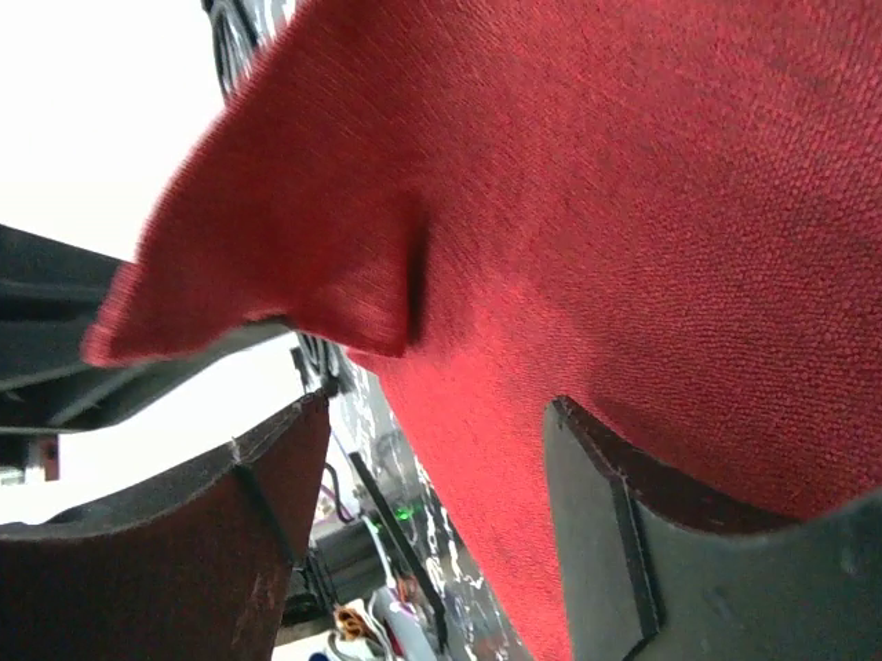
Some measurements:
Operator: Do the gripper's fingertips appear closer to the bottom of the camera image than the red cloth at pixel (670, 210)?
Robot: Yes.
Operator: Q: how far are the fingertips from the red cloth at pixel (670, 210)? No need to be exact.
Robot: Roughly 7 centimeters.
